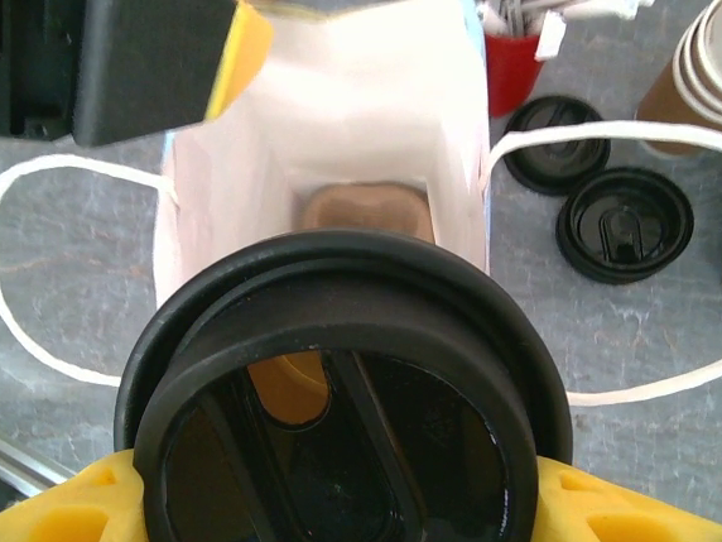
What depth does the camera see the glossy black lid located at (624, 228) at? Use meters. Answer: It's about 0.386 meters away.
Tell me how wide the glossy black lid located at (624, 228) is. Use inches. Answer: I'd put it at 3.7 inches.
